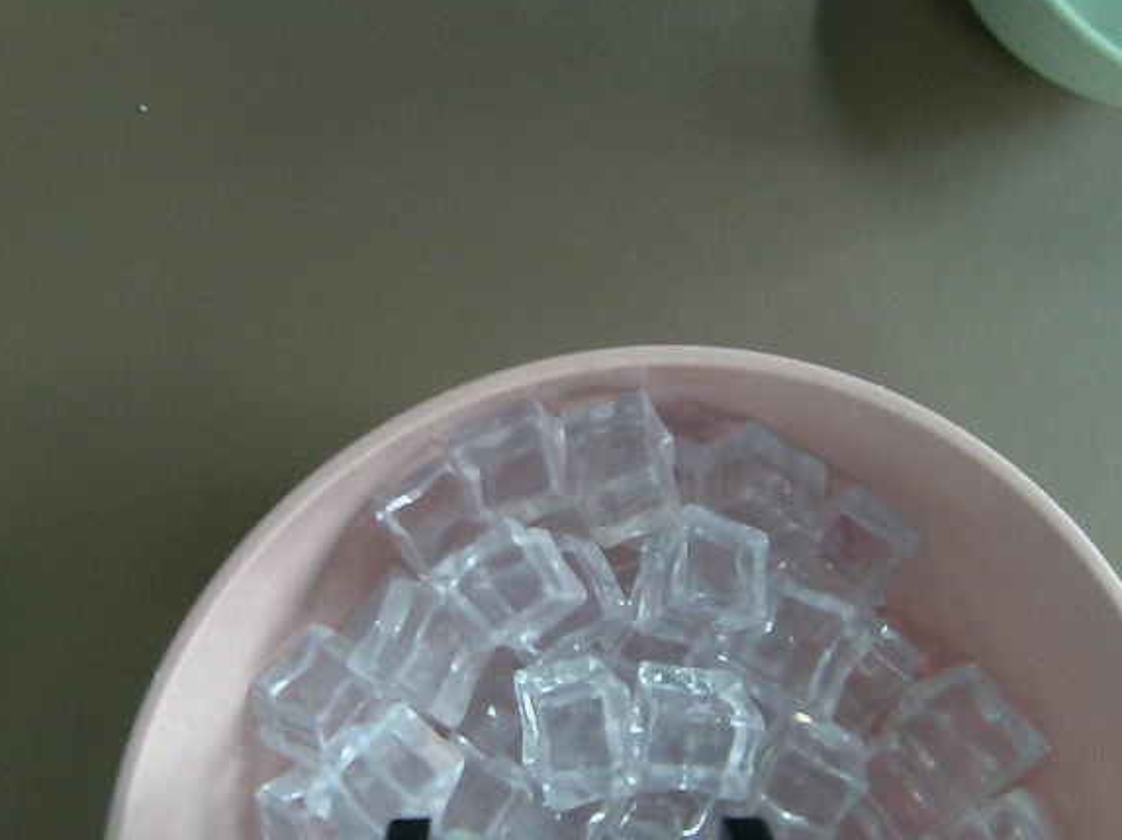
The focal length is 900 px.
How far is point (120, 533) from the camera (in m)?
0.252
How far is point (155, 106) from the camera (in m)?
0.254
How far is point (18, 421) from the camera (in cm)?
25.2
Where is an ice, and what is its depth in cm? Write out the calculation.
Location: (576, 707)
Opposite edges: (569, 661), (584, 802)
Span in pixels = √((584 − 569)² + (802 − 661)²) = 142 px
Physical span ≈ 3.1 cm
Distance from the camera = focal length × physical span / span in pixels = 900 × 3.1 / 142 = 19.6 cm
